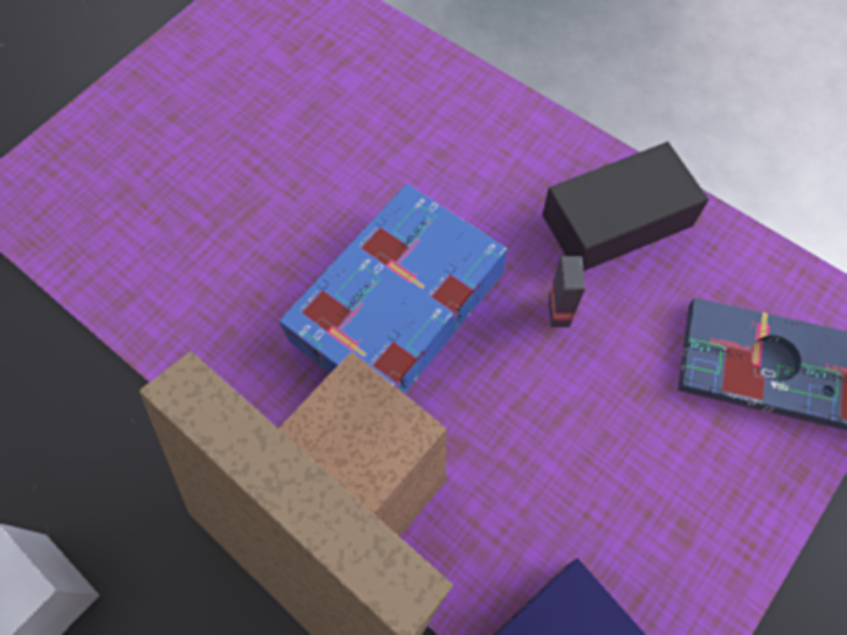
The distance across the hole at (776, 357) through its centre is 3 centimeters.
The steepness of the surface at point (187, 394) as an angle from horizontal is 14°.
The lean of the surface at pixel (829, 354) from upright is 90°.
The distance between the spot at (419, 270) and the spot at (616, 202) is 12 centimeters.
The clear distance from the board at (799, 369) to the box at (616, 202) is 5 centimeters.
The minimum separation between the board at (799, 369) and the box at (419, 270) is 11 centimeters.
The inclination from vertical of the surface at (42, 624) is 0°.
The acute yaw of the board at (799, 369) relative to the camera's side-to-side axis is 15°.
